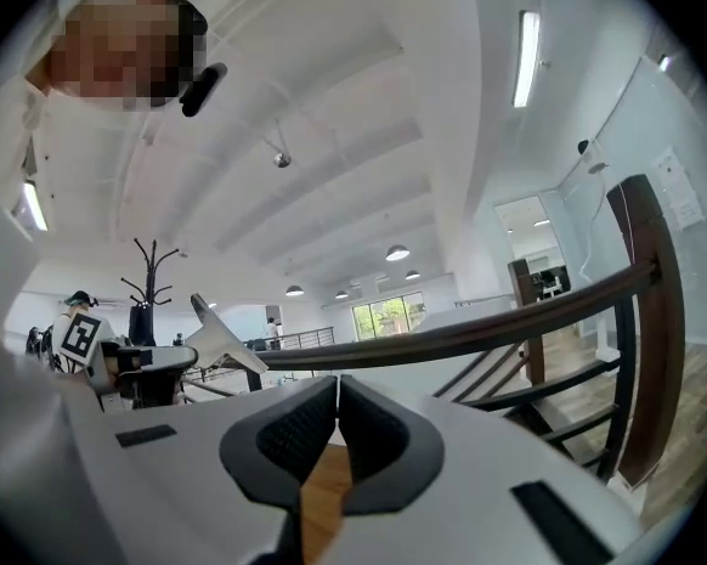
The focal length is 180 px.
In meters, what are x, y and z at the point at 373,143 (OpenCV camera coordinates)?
(0.345, -2.246, 2.579)

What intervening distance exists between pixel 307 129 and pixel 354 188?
1516 millimetres

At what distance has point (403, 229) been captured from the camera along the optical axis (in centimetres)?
511.6

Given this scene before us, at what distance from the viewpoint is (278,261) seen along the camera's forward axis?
550.2 cm

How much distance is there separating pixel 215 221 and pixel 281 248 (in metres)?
1.917

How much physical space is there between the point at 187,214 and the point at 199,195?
2.159 ft

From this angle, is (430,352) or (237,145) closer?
(430,352)

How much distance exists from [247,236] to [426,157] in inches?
170.29

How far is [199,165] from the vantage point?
204.2 cm

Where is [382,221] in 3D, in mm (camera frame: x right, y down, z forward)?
(747, -1577, 4628)

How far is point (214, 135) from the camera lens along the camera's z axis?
172.1 cm

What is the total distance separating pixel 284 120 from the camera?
6.279 ft

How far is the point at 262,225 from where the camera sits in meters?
3.879

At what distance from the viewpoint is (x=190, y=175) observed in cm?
211.5

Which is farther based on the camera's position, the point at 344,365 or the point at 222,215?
the point at 222,215

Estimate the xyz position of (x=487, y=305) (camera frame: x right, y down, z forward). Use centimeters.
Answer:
(137.7, 22.9, 165.1)

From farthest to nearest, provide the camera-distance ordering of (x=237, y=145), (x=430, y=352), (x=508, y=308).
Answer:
(x=237, y=145)
(x=508, y=308)
(x=430, y=352)

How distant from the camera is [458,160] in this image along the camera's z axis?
1.632m

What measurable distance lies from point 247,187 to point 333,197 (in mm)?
1683

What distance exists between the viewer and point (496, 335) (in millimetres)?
380

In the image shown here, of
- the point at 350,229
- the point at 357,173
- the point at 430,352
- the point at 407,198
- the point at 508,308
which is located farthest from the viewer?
the point at 350,229

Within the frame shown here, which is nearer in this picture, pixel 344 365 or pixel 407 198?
pixel 344 365

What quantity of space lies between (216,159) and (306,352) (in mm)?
3214
